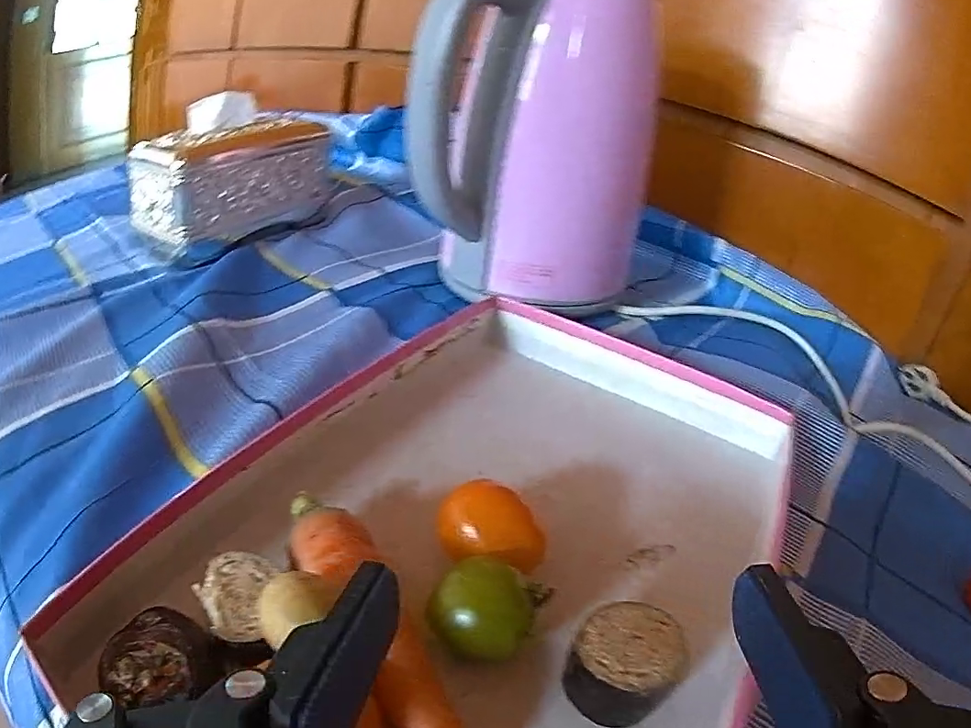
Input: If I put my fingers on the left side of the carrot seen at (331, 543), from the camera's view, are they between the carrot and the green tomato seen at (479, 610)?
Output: no
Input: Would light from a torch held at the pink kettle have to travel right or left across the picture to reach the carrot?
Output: left
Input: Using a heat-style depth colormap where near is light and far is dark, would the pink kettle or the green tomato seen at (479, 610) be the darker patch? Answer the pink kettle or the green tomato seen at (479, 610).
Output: the pink kettle
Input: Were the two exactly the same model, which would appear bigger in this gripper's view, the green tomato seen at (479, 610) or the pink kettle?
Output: the green tomato
